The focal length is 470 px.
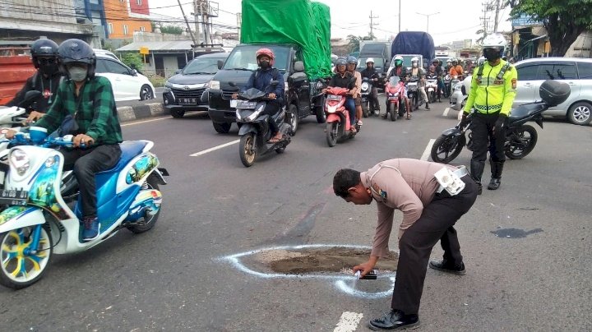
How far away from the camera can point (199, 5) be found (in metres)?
36.6

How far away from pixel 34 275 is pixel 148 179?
147 centimetres

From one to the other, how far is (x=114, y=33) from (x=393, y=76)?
64.8m

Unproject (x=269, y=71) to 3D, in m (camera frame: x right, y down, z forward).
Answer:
(-0.47, -1.66, 8.25)

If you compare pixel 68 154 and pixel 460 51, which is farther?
pixel 460 51

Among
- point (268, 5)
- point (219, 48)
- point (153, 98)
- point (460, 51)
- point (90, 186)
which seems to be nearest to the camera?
point (90, 186)

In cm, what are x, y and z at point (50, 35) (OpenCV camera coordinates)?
(-1758, -934, 3388)

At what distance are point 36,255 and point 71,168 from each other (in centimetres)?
75

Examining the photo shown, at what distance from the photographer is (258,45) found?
38.4ft

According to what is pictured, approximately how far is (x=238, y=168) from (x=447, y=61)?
21.8 metres

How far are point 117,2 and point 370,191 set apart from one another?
60728mm

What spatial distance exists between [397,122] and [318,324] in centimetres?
1090

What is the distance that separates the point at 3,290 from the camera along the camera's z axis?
11.6ft

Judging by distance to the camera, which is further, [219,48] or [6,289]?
[219,48]

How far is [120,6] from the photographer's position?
52844 mm

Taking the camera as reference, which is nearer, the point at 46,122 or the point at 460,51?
the point at 46,122

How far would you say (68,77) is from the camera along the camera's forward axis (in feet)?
13.5

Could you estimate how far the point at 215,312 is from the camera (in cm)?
320

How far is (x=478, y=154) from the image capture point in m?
6.12

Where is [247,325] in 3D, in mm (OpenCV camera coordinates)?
(-314, 1026, 3033)

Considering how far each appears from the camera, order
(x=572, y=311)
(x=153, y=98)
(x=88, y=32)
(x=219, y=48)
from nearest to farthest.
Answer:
(x=572, y=311) < (x=153, y=98) < (x=219, y=48) < (x=88, y=32)

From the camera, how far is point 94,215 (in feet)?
12.5

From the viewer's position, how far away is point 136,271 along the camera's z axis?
384 cm
